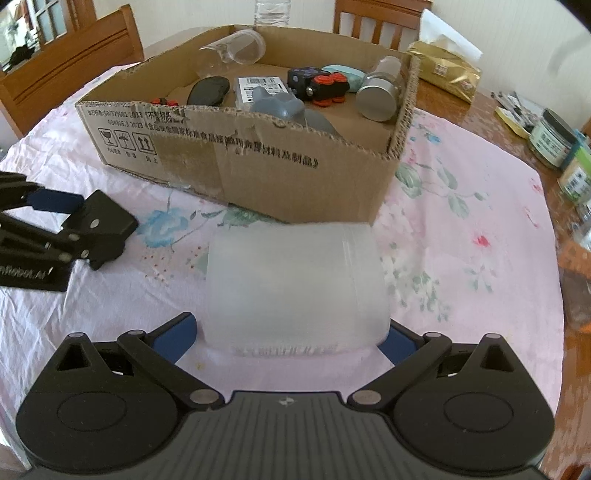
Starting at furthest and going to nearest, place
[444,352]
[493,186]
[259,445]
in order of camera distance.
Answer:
[493,186] → [444,352] → [259,445]

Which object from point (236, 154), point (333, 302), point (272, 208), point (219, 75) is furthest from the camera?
point (219, 75)

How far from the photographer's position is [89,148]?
0.237 m

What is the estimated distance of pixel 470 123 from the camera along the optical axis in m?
0.292

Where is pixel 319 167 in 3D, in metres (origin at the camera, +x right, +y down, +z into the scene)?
(0.017, -0.042, 0.130)

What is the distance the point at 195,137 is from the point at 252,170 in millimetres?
40

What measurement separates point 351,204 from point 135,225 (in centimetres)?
15.1

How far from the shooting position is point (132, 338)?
0.081 metres

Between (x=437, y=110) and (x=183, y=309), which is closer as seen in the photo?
(x=183, y=309)

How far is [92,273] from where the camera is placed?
164 millimetres

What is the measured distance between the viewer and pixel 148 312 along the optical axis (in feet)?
0.501

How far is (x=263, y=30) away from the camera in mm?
274

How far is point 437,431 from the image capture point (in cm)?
4.0

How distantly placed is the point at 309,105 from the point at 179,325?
0.234 metres

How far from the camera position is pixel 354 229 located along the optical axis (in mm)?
136

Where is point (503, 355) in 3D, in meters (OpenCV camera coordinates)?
(0.070, 0.033, 0.063)

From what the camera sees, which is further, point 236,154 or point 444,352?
point 236,154

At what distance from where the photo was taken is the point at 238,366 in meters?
0.138

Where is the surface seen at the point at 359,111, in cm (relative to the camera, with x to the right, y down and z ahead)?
(7.1, -13.7, 23.5)

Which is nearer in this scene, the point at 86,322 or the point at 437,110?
the point at 86,322

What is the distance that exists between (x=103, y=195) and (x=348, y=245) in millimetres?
199

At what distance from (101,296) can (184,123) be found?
0.412 feet

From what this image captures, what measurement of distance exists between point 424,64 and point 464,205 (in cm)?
30.1
